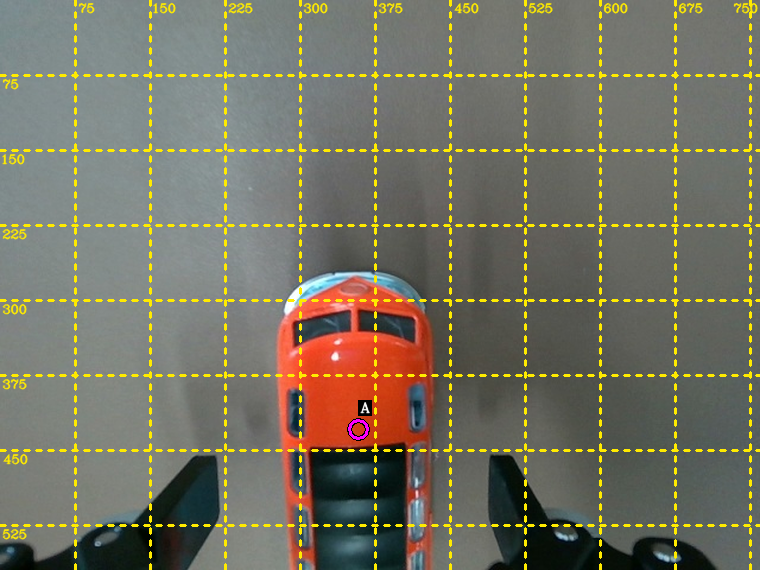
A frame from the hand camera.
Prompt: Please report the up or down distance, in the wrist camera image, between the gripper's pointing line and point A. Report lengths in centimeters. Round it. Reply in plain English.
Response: To line the gripper up with point A in its own frame, it must move 3 cm up.

